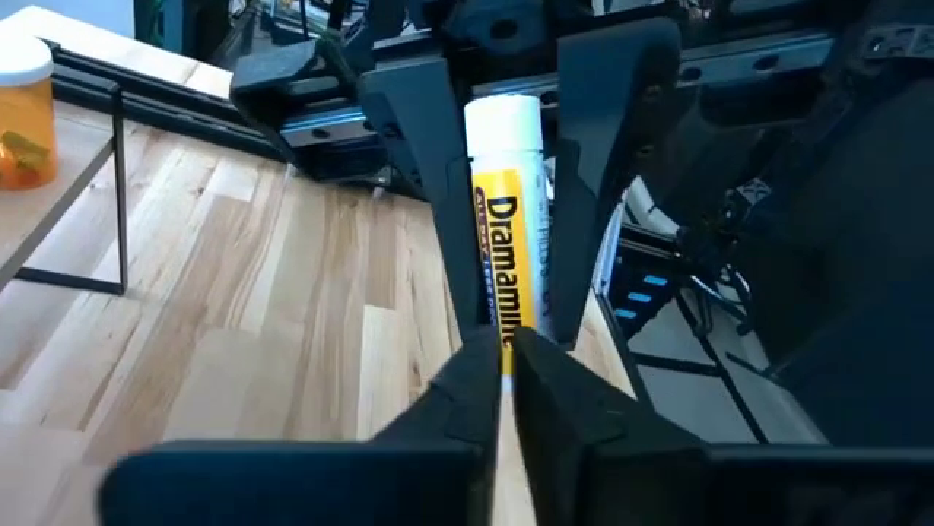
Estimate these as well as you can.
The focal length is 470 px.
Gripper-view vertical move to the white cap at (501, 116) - Up.
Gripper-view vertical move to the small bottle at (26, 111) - Up.
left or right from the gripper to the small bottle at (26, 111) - Left.
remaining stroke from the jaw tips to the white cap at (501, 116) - 23 mm.
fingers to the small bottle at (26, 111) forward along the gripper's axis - 133 mm.
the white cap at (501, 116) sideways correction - Left: 3 mm.
